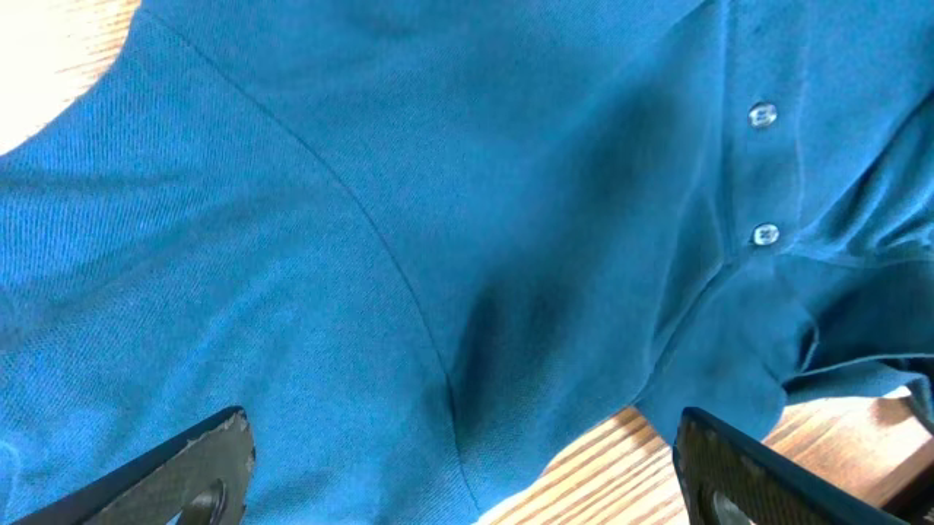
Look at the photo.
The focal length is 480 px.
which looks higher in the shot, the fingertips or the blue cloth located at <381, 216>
The blue cloth located at <381, 216>.
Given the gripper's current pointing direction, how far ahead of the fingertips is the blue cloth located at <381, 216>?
Approximately 10.7 cm.
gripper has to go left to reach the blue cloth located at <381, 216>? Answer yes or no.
Yes.
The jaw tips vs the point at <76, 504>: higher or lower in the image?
Higher.
